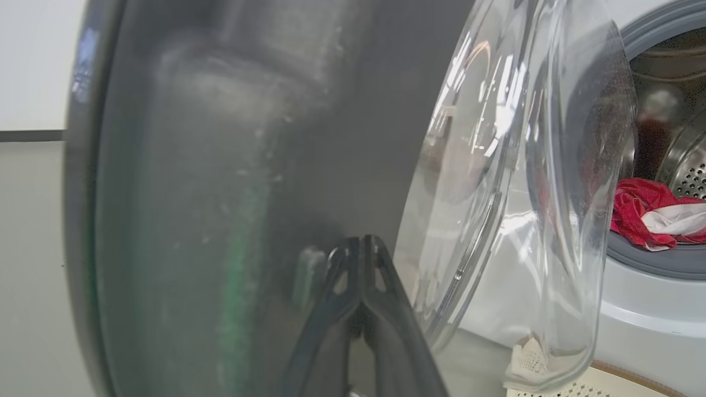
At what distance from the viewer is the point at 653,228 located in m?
0.444

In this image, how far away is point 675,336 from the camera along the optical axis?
42.2 cm

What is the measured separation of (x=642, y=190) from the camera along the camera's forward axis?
49.5 cm

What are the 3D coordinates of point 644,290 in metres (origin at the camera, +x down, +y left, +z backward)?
(0.120, -0.380, -0.437)

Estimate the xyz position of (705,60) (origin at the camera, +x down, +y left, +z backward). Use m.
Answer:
(-0.218, -0.560, -0.502)

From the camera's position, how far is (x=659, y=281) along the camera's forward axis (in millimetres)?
425

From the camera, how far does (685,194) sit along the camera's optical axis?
0.590 meters

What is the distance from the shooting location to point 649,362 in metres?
0.453

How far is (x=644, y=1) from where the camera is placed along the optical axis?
321mm

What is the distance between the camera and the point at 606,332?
466 millimetres

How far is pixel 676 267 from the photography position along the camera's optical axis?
0.406 metres

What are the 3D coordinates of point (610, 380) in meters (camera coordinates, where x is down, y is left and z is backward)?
(0.259, -0.363, -0.479)
